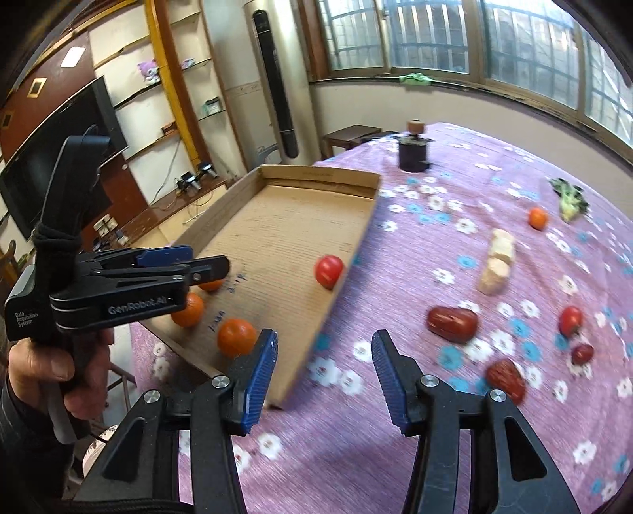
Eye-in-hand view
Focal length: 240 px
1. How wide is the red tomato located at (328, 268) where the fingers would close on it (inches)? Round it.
about 1 in
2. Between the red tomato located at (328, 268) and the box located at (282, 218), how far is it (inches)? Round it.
about 5 in
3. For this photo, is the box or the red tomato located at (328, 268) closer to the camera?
the red tomato
